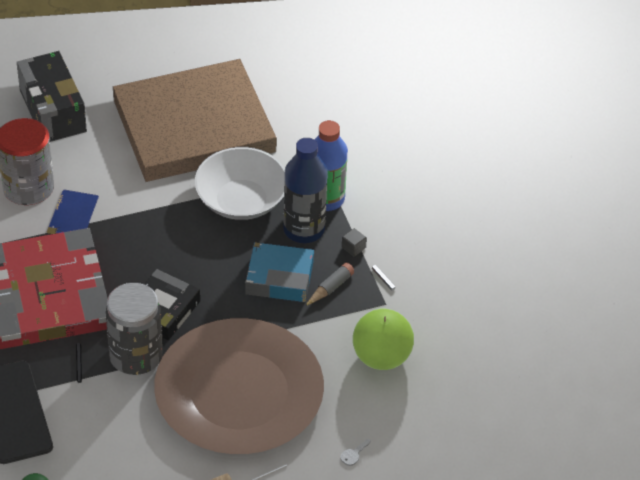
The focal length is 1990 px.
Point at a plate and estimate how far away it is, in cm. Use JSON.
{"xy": [239, 386], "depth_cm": 264.2}
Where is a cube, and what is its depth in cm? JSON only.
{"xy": [354, 242], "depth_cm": 278.7}
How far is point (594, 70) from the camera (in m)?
3.066
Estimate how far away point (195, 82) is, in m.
2.979
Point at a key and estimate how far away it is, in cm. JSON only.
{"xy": [353, 454], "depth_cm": 257.6}
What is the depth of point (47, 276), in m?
2.728
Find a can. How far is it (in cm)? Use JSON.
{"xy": [25, 161], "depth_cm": 277.7}
